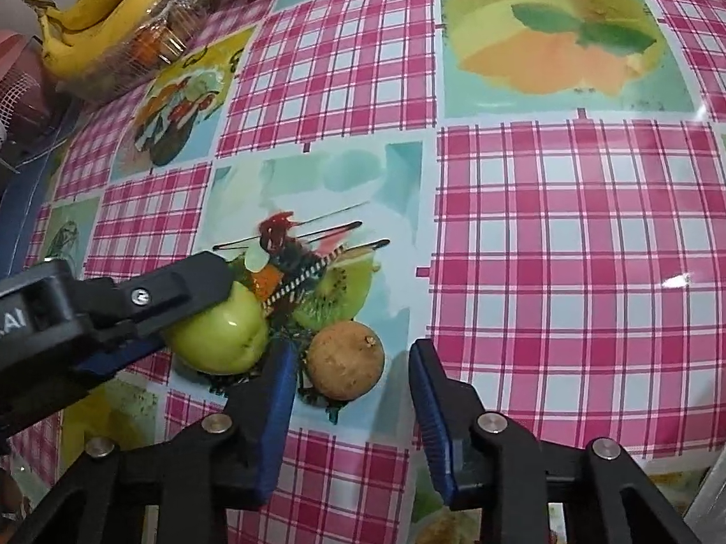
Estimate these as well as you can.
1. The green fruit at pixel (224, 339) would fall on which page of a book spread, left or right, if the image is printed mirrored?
Right.
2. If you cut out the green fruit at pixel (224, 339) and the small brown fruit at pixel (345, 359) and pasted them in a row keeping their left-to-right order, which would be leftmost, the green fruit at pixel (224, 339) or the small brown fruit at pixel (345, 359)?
The green fruit.
